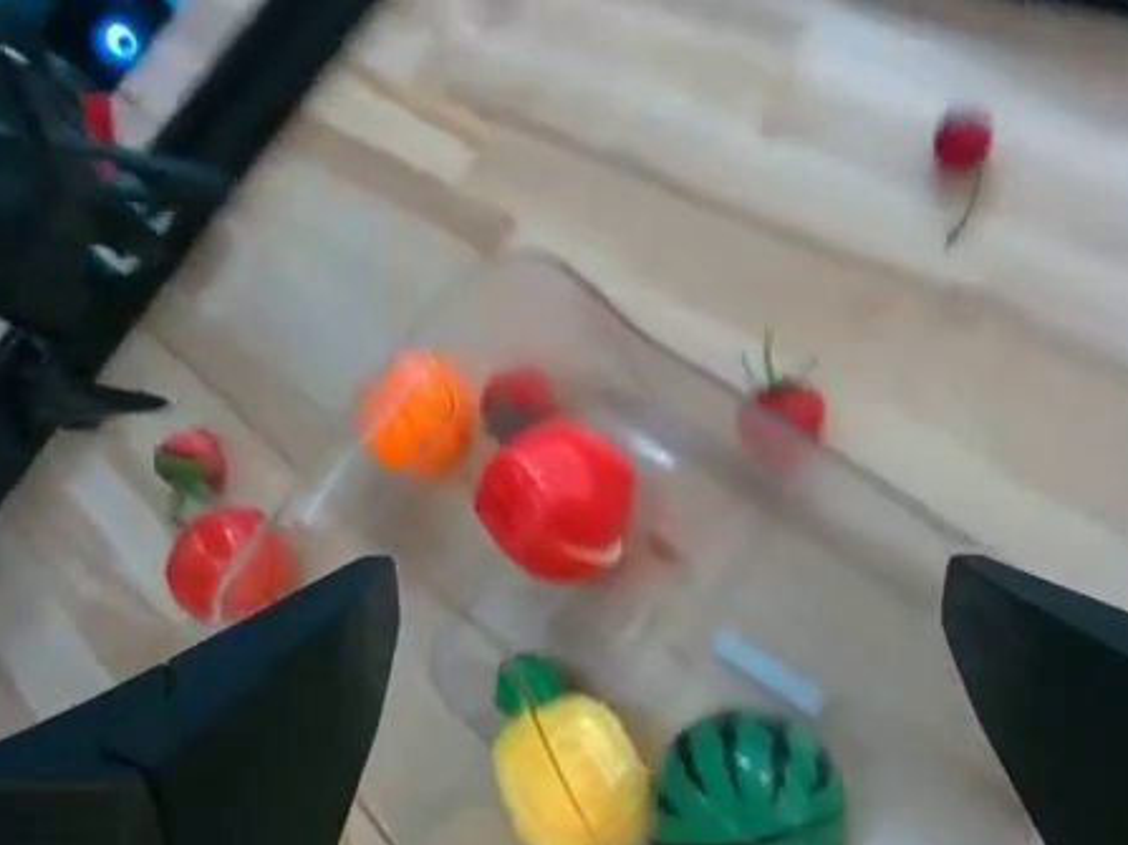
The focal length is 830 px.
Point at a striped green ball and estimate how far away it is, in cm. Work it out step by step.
Position in the image: (748, 795)
Opposite edges: (654, 807), (844, 807)
Span in the image = 844 − 654 = 190 px
Physical span ≈ 5.6 cm
Depth = focal length × physical span ÷ span in the image = 830 × 5.6 ÷ 190 = 24.5 cm
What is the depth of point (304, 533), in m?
0.398
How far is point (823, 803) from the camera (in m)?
0.240
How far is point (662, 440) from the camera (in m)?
0.342
